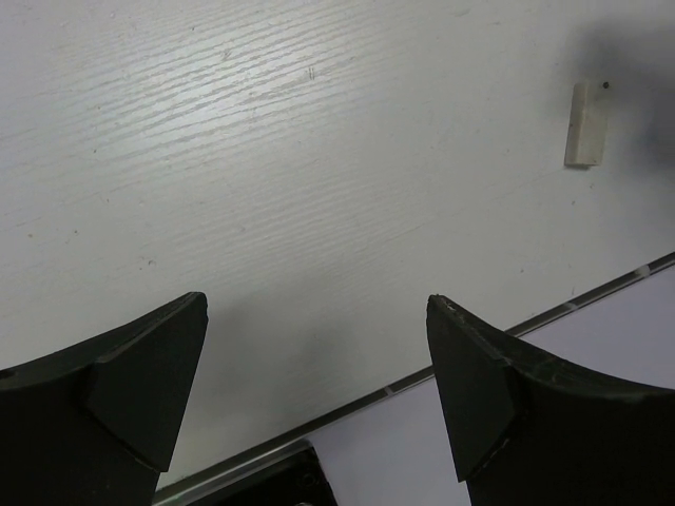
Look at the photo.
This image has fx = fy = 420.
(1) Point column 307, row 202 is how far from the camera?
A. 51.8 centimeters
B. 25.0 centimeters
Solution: B.
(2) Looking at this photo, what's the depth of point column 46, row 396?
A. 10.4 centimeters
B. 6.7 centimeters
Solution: B.
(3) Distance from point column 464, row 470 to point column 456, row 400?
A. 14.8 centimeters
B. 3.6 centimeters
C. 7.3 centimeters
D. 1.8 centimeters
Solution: D.
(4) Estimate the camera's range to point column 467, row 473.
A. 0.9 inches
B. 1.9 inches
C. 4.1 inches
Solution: C.
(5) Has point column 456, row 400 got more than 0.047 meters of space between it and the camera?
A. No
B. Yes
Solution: B.
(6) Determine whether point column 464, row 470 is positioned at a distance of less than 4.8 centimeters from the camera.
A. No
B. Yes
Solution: A.
